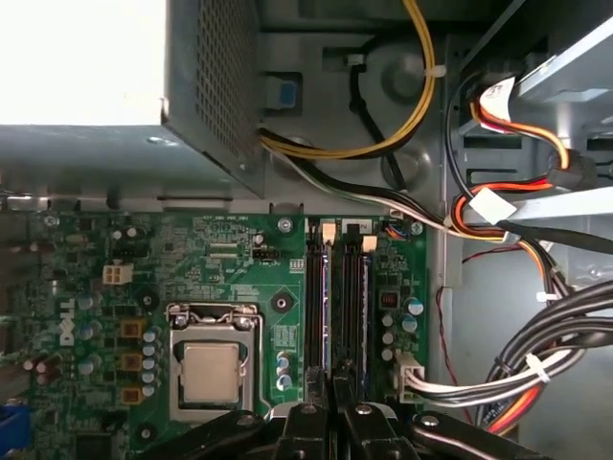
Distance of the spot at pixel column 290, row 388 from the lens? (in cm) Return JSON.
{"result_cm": 20.9}
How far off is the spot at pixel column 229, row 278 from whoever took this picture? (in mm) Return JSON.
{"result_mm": 211}
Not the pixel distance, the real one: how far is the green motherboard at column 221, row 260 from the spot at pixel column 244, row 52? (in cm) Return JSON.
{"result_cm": 10.8}
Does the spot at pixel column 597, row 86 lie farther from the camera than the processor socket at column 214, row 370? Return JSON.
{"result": false}
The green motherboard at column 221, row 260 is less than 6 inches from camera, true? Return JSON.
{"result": false}
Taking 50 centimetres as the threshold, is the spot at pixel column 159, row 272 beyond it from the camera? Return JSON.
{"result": false}
